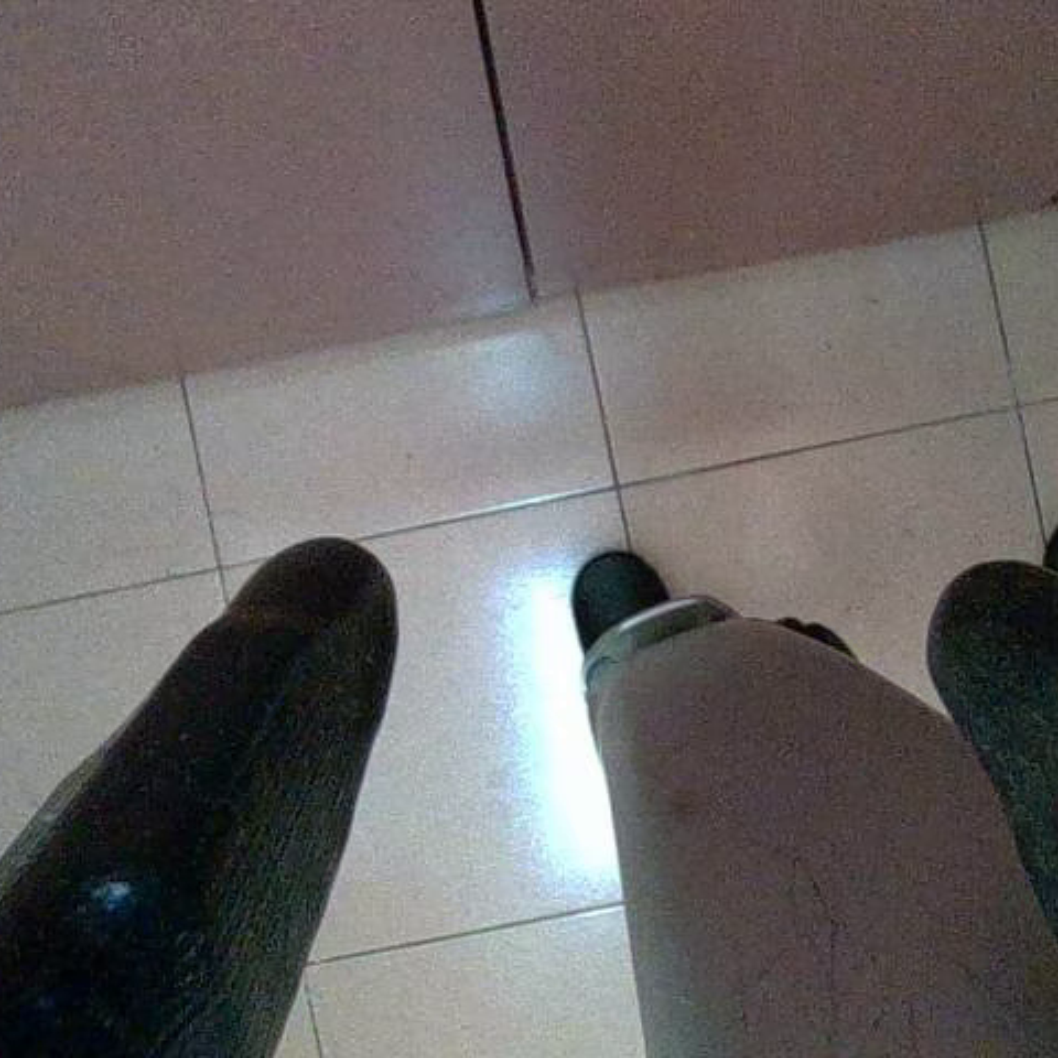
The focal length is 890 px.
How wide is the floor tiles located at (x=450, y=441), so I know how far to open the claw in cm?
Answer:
12.3 centimeters.
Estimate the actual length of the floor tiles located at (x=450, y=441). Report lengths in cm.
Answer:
27.3 centimeters.
